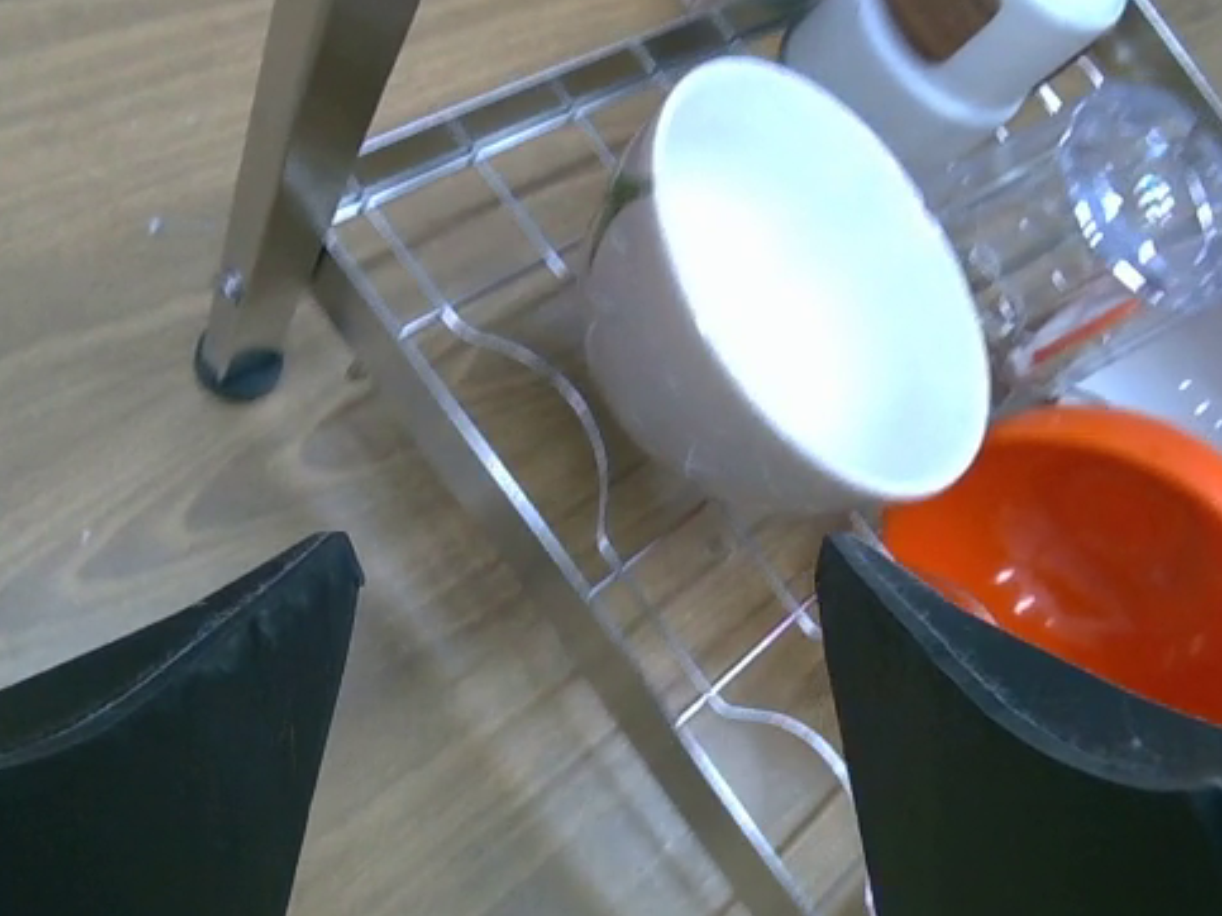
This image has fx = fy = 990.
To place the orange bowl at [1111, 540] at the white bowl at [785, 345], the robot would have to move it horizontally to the left in the image.
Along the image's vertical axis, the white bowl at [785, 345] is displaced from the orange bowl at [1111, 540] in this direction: up.
